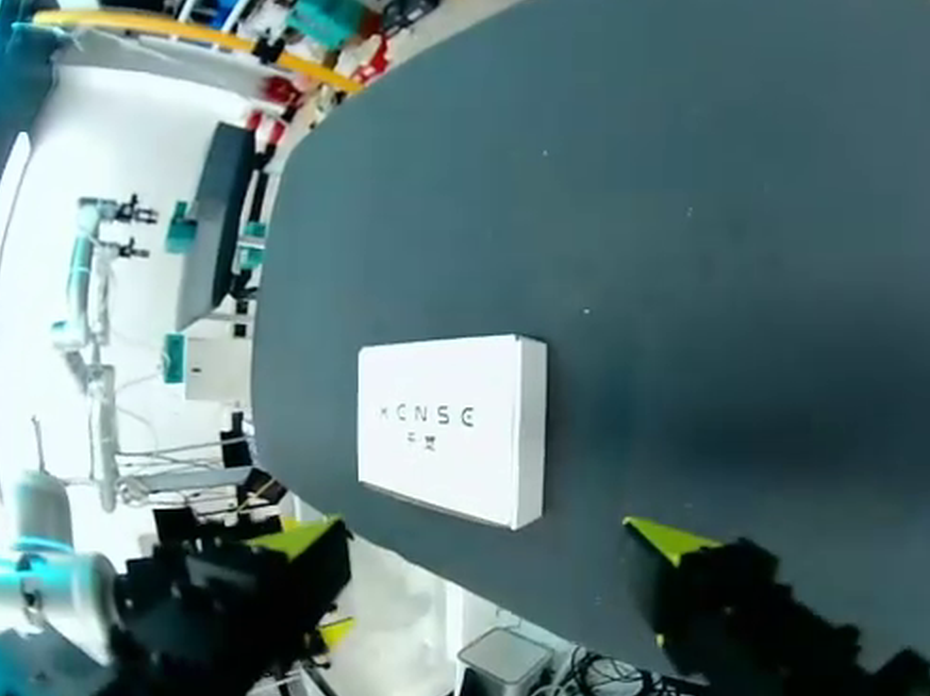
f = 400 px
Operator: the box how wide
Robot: 14.9 cm
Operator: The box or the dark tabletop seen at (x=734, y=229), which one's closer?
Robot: The dark tabletop
